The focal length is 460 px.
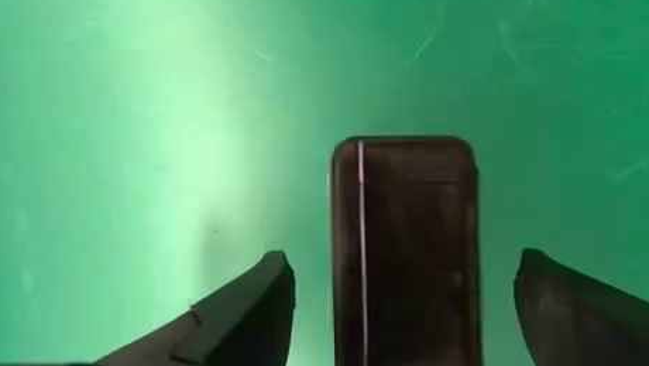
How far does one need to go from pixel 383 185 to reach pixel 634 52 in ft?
0.50

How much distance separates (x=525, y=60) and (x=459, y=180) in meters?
0.11

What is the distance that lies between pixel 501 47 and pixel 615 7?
0.169 feet

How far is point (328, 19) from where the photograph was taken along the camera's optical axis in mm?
177

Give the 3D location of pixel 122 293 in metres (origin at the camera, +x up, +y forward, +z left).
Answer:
(-0.040, 0.172, 0.074)

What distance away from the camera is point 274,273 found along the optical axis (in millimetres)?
90

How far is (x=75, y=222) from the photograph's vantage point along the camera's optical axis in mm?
173

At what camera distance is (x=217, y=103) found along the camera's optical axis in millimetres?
175

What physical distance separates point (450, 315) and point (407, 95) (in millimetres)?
104

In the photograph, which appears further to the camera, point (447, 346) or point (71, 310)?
point (71, 310)

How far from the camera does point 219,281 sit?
0.565 ft

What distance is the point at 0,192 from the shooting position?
6.83 inches

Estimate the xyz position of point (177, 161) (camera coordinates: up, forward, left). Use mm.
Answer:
(8, 174, 54)

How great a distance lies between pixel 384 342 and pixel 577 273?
41mm

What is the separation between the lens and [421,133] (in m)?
0.17

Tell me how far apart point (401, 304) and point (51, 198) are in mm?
142

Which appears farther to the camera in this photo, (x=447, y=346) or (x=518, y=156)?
(x=518, y=156)

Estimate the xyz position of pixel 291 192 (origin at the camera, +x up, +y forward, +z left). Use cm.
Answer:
(-0.4, 17.4, 1.2)

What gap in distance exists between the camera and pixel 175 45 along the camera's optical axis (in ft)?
0.58

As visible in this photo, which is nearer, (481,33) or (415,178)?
(415,178)

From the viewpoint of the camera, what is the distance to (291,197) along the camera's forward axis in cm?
17.4
